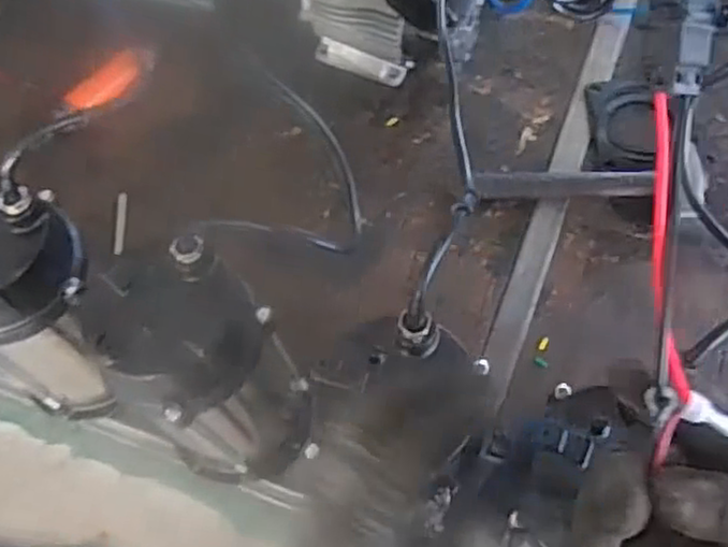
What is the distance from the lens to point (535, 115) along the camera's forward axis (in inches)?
35.12

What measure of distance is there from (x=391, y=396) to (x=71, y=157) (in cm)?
70.2

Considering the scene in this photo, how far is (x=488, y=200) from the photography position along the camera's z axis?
0.839 m

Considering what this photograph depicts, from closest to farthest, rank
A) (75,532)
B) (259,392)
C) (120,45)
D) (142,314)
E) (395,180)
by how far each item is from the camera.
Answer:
(142,314)
(259,392)
(395,180)
(120,45)
(75,532)

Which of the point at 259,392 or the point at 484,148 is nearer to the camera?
the point at 259,392

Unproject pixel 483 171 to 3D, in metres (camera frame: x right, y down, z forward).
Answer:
(0.140, -0.119, 0.859)

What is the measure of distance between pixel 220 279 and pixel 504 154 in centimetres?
43.7

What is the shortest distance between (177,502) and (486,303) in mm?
964

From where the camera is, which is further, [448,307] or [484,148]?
[484,148]

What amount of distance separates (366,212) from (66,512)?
108.3 cm

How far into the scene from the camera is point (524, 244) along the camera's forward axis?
2.673 ft

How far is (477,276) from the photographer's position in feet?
2.633

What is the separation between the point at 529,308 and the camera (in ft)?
2.579

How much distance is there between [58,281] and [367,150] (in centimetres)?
40.6

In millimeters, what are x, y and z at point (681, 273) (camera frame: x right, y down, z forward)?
(345, 0, 792)

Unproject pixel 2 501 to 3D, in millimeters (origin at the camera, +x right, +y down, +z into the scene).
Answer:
(-741, 468, 1587)

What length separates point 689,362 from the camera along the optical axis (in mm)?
419

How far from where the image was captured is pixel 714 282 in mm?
771

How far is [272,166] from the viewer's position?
2.953 ft

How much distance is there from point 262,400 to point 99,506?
1.066 meters

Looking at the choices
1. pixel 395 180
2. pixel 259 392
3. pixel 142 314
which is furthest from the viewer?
pixel 395 180

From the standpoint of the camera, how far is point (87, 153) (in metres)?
0.935

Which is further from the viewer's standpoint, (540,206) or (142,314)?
(540,206)
